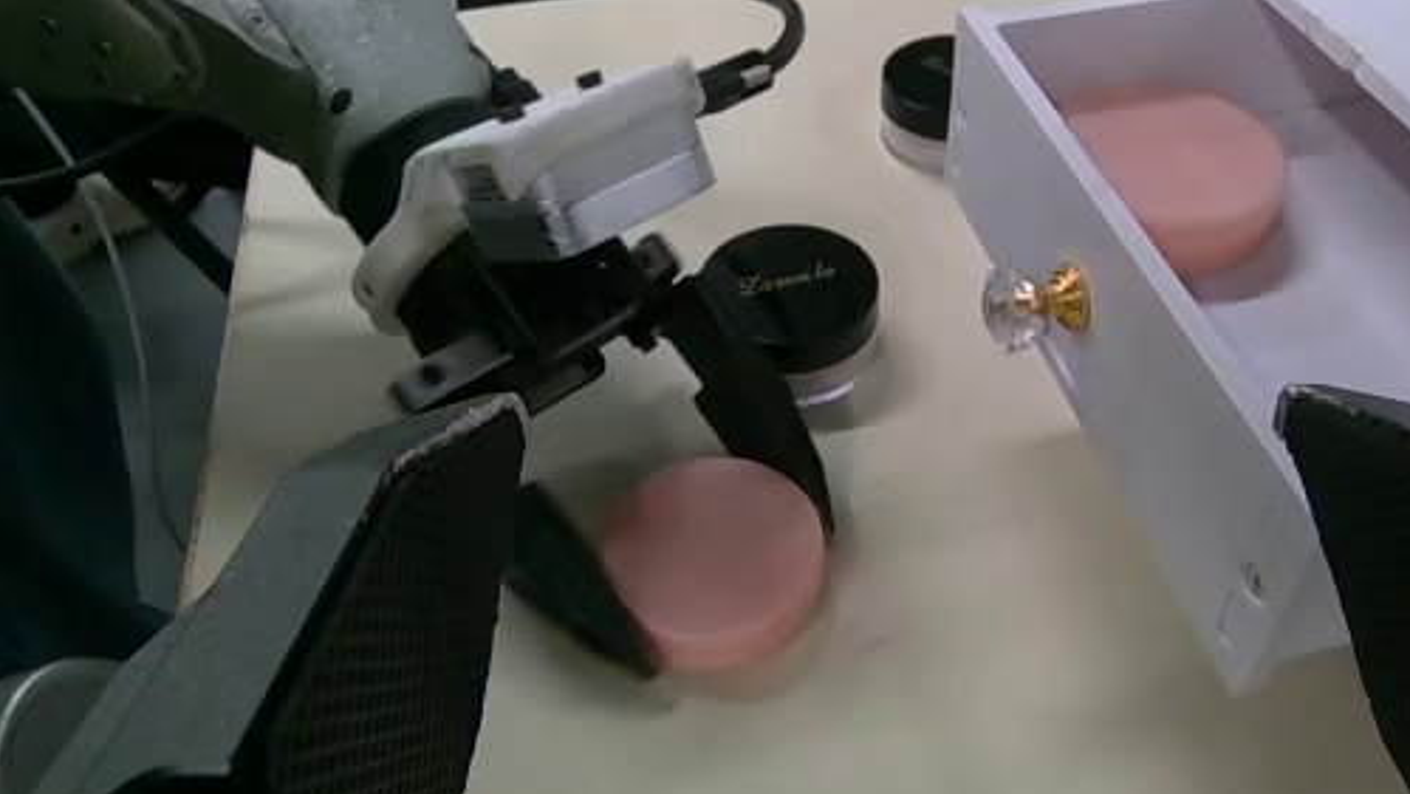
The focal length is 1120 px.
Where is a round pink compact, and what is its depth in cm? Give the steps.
Position in the image: (716, 546)
Edges: (636, 615), (809, 503)
Size in pixels = √((809 − 636)² + (615 − 503)²) = 206 px
Actual size ≈ 5.0 cm
Depth = focal length × actual size ÷ size in pixels = 1120 × 5.0 ÷ 206 = 27.2 cm
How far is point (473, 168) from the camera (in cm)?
20.5
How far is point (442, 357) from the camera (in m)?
0.246
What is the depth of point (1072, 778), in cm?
23.5
